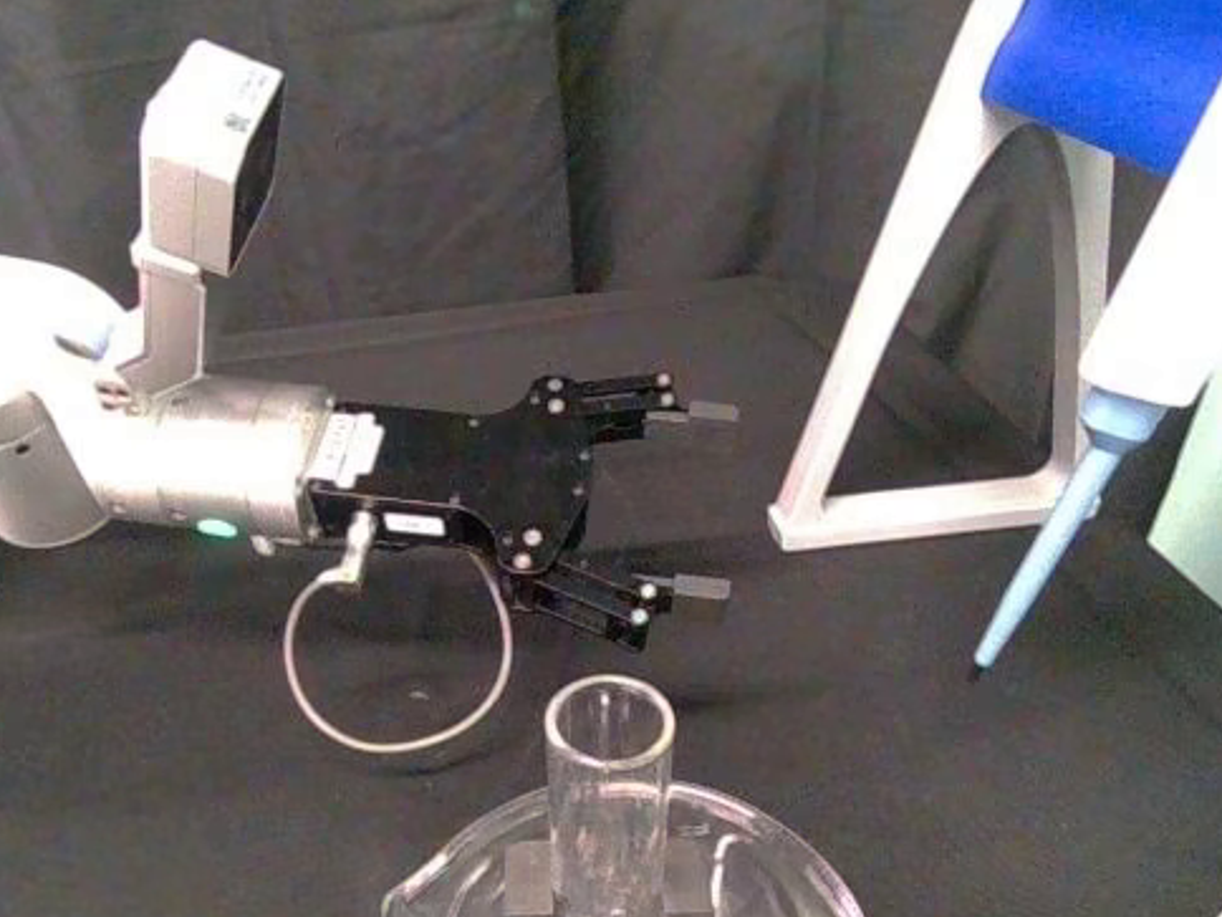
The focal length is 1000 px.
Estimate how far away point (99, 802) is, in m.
0.389
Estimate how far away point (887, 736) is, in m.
0.399
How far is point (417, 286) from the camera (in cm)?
75.8
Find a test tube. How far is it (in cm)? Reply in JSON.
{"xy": [612, 726], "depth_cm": 14.0}
